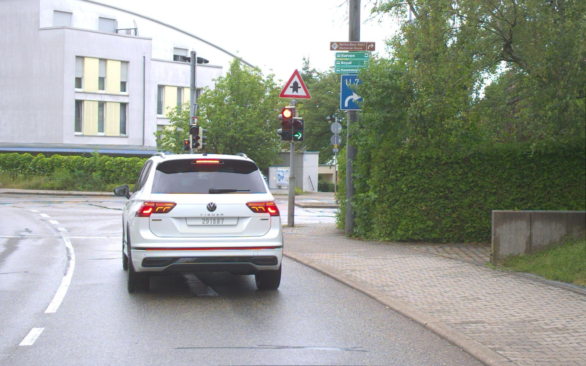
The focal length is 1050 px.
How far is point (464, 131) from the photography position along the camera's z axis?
819 inches

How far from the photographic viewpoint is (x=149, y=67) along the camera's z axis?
71.4 meters

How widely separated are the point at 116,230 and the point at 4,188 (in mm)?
28852

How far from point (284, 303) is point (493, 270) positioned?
3.83 metres

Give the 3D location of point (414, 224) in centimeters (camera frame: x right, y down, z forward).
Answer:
(234, 86, 1989)

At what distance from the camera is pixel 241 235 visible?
11544mm

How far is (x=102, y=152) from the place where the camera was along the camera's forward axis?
55.9m

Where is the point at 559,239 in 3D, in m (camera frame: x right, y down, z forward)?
(3.62, 0.81, 14.10)

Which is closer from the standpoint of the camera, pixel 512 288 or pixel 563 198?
pixel 512 288

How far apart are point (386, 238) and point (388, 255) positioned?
10.0 feet

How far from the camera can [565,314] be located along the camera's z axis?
33.9 feet

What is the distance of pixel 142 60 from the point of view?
70.8 meters

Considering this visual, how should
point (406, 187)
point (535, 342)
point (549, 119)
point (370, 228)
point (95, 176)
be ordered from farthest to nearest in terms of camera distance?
point (95, 176), point (370, 228), point (406, 187), point (549, 119), point (535, 342)

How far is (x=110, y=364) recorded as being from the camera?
806cm

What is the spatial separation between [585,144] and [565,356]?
35.5ft

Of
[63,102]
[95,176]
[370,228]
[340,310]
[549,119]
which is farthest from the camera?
[63,102]

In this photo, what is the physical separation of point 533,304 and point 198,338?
12.5 ft

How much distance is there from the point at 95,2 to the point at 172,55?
835 cm

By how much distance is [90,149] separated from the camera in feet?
209

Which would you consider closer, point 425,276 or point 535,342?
point 535,342

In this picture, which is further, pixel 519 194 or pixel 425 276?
pixel 519 194

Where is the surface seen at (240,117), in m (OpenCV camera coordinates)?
(-2.56, -3.12, 53.03)

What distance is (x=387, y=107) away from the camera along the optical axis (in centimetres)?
2039
